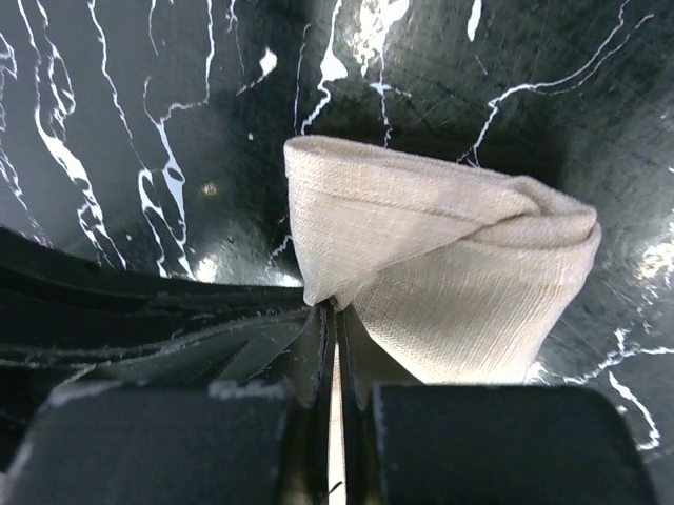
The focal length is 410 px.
Question: farther from camera: the point at x=245, y=249 than the point at x=31, y=254? Answer yes or no.
Answer: Yes.

Question: How far are the point at x=245, y=249 and the point at x=246, y=343 from each other? (in centimeters) A rough figure will do.
Answer: 6

Question: The point at x=212, y=266 or the point at x=309, y=92: which one is farther away from the camera?
Answer: point at x=212, y=266

